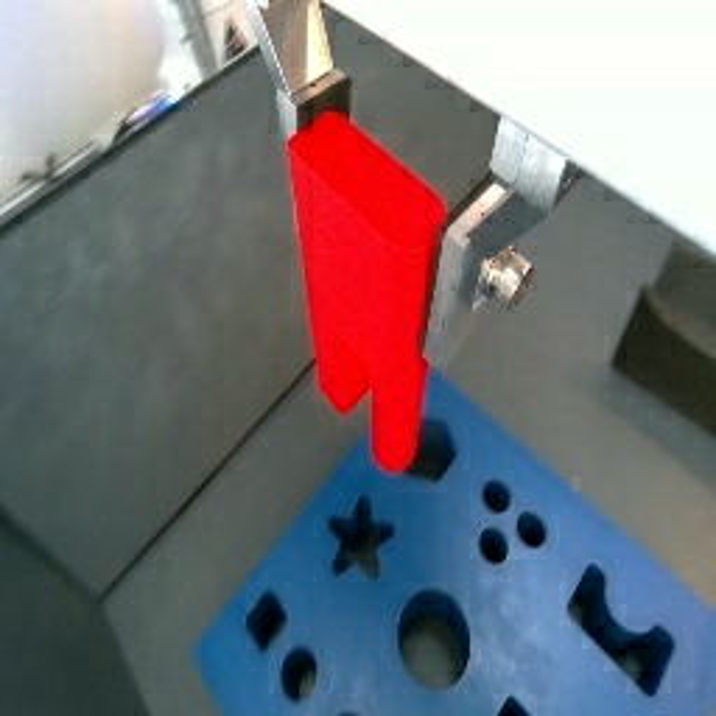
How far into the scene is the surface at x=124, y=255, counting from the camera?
35.8 cm
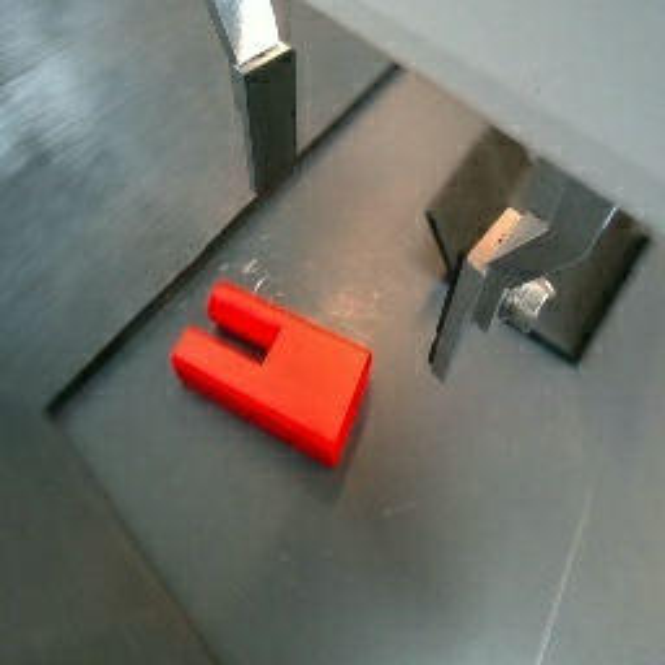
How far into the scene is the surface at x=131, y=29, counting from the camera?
26.3 cm
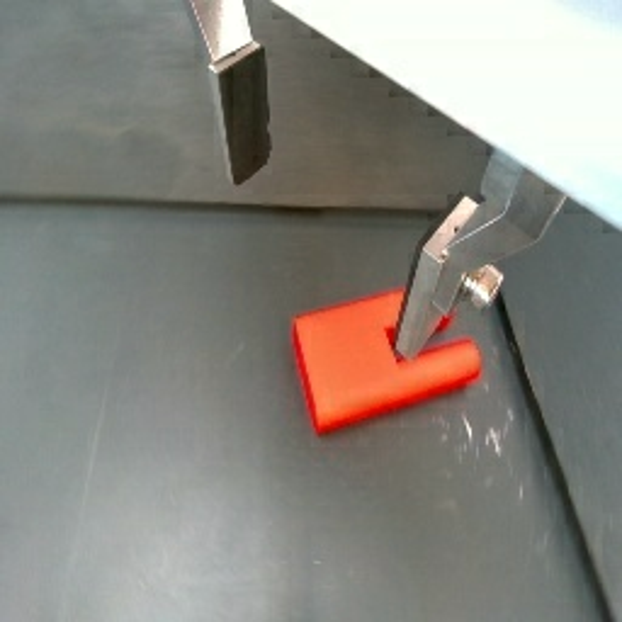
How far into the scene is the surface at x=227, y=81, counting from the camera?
13.7 cm
